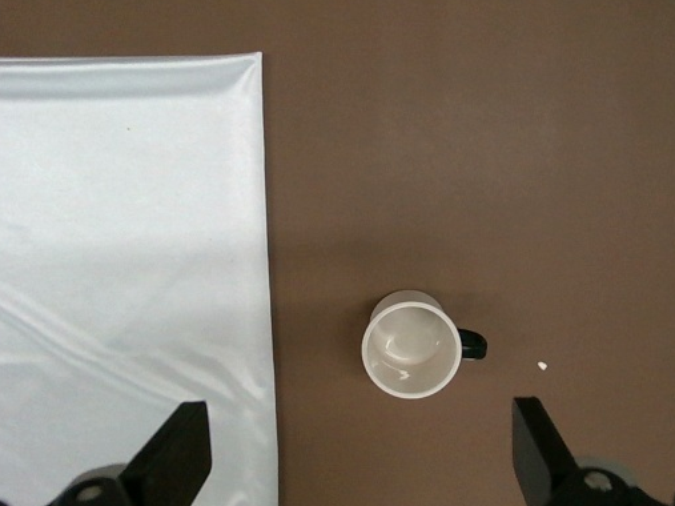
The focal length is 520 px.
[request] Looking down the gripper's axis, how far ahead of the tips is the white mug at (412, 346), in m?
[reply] 0.400 meters ahead.
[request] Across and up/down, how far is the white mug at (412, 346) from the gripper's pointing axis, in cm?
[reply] Go 3.2 centimeters right and 13.0 centimeters down.
